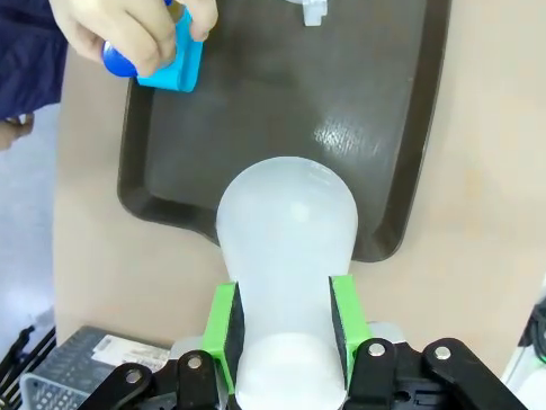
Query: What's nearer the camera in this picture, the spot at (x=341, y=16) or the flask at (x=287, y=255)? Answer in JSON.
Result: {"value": "flask at (x=287, y=255)"}
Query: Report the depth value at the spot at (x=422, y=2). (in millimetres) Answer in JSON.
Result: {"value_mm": 354}
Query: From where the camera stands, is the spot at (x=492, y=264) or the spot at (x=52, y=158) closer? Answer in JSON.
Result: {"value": "spot at (x=492, y=264)"}
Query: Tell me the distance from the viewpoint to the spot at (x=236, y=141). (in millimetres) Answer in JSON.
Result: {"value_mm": 396}
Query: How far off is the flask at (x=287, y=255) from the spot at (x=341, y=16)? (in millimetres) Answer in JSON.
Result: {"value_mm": 286}
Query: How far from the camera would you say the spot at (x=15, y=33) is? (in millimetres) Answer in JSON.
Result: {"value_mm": 381}
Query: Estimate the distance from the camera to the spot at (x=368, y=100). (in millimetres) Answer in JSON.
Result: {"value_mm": 382}
